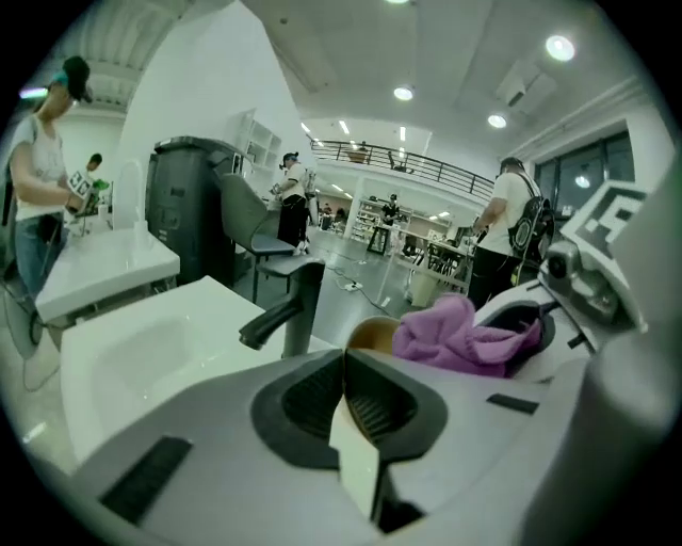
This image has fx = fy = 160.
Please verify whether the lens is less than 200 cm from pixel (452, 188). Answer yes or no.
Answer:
no
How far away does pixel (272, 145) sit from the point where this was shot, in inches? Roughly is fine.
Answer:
Roughly 79 in.
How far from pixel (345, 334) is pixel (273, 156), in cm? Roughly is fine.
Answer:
Estimated: 275 cm.
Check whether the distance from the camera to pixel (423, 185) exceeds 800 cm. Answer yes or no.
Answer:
no
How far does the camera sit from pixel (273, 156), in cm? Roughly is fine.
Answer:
Around 212 cm.
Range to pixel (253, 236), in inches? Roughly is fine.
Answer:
Estimated at 31 in.
